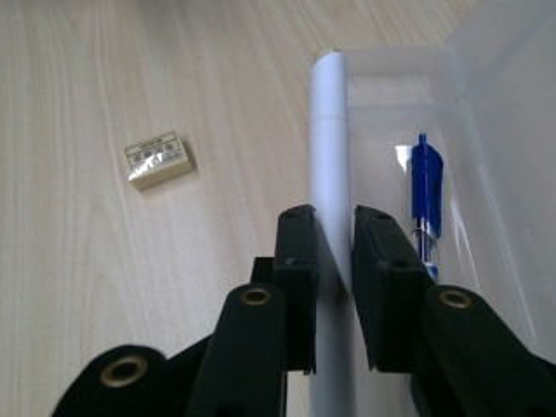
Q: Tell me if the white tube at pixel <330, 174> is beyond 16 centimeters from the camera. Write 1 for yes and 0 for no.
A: 0
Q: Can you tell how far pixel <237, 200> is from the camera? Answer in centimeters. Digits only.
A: 20.2
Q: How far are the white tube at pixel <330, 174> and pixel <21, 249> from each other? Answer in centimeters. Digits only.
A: 17.6
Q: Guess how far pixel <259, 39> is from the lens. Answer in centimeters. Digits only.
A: 25.1
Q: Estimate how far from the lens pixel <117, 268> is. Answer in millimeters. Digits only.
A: 190
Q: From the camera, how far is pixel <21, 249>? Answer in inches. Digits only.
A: 7.8
